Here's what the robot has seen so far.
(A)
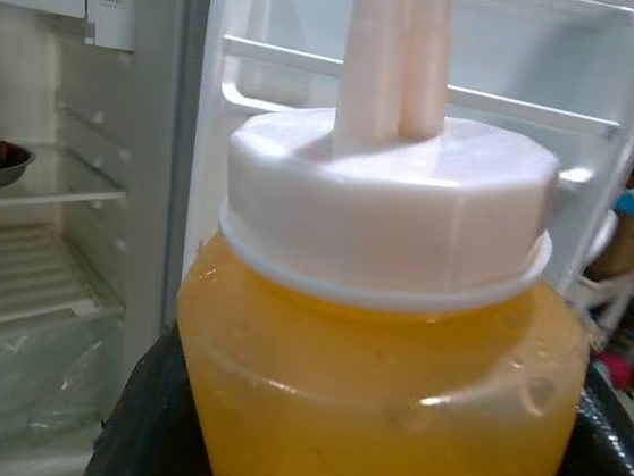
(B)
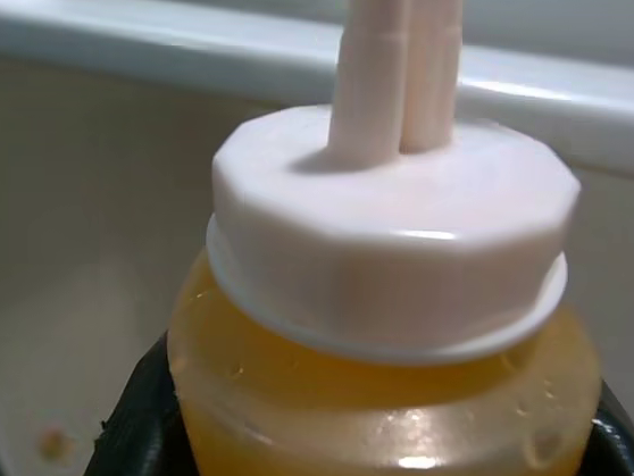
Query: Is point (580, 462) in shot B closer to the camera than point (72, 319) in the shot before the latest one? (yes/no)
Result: Yes.
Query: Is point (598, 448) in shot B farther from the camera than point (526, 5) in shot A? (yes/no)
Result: No.
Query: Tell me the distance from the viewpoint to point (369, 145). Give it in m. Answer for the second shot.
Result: Approx. 0.058 m.
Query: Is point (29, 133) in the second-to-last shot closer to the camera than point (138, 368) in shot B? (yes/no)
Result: No.
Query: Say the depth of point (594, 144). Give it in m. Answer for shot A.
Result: Approx. 0.371 m.
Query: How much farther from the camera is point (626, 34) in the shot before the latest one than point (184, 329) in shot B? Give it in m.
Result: 0.319 m.
